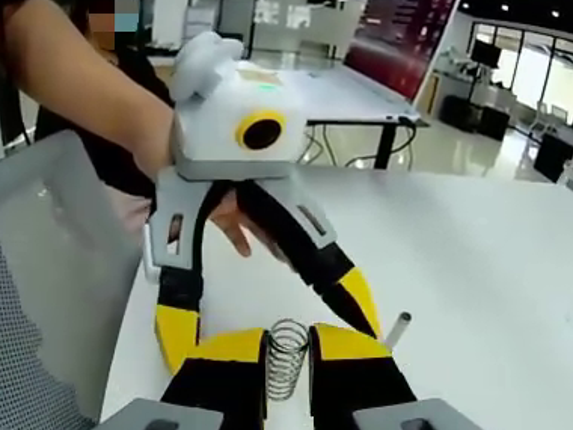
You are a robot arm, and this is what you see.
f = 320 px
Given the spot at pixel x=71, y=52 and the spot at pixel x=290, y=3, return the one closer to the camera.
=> The spot at pixel x=71, y=52
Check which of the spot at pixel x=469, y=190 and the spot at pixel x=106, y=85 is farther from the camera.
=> The spot at pixel x=469, y=190
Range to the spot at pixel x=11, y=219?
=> Around 19.0cm
